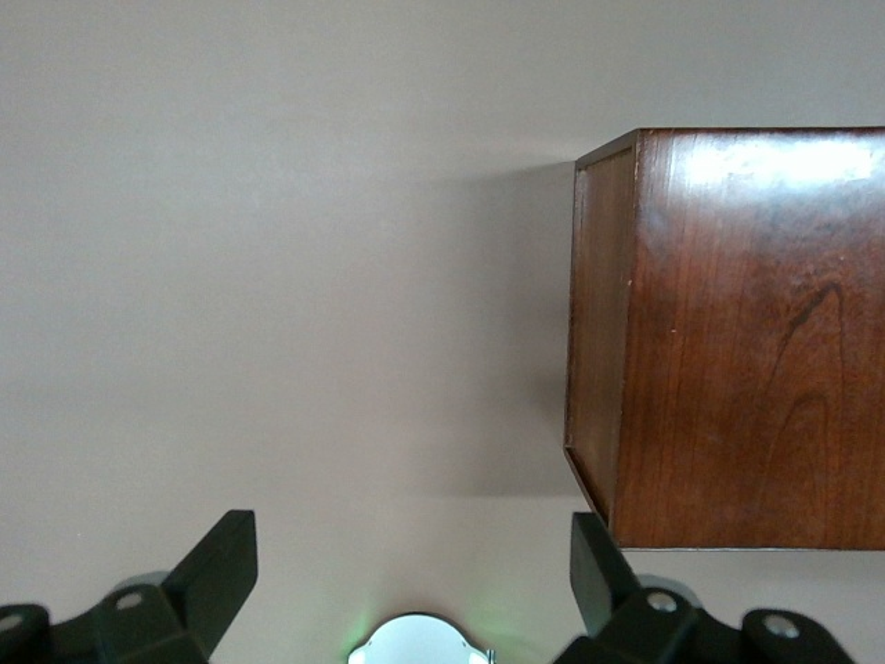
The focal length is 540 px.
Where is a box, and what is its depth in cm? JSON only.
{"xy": [747, 334], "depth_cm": 42.0}
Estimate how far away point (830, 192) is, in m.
0.40
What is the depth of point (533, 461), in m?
0.67
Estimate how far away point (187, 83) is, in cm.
58.9
